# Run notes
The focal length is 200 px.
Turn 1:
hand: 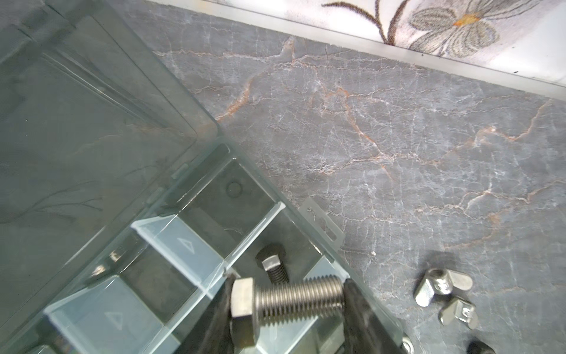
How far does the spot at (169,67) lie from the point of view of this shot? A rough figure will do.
I'd say 20 cm.
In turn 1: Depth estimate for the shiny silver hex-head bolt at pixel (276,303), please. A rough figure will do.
9 cm or so.
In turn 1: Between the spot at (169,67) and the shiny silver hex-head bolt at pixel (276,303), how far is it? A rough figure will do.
Approximately 22 cm.
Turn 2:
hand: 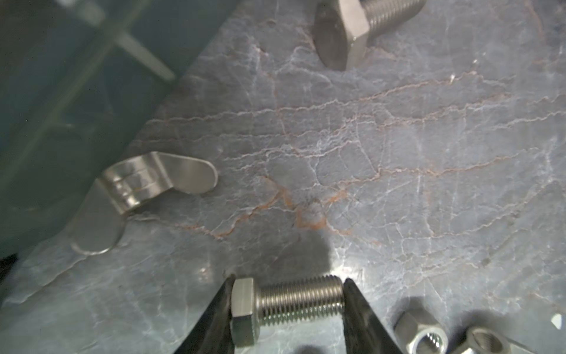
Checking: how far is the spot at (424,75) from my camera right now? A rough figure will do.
About 10 cm from the camera.
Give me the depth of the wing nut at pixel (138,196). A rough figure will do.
I'd estimate 8 cm.
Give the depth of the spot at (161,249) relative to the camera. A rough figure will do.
9 cm from the camera.
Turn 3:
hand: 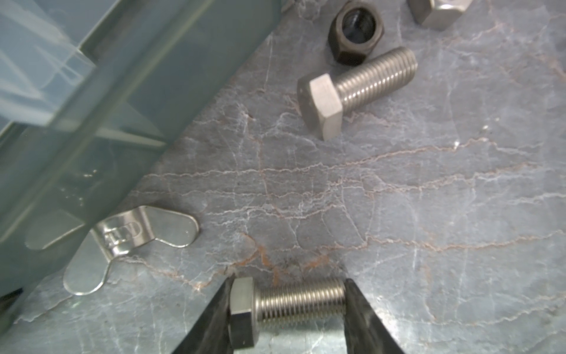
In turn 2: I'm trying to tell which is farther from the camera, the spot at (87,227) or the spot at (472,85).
The spot at (472,85), by depth.
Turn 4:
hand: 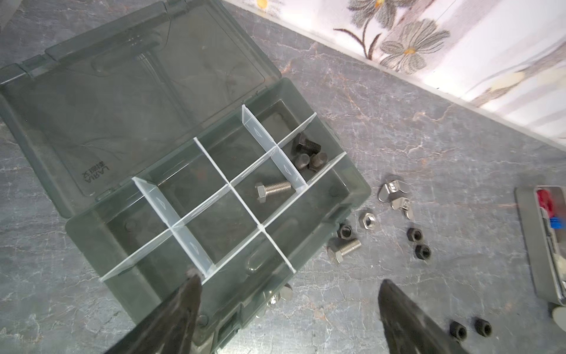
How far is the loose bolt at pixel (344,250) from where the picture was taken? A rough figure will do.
It's about 29 cm away.
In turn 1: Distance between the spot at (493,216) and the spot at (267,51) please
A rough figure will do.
It's about 30 cm.
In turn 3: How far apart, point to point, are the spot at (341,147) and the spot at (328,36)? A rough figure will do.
Estimated: 5 cm.
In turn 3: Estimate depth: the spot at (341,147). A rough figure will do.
It's 10 cm away.
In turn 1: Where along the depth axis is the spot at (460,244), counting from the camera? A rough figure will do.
Maybe 21 cm.
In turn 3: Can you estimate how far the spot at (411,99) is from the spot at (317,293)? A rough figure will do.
10 cm or so.
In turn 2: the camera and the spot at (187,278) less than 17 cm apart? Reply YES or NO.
YES.
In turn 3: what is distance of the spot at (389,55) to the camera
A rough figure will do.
It's roughly 8 cm from the lens.
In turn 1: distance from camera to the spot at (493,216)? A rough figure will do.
Depth: 22 cm.
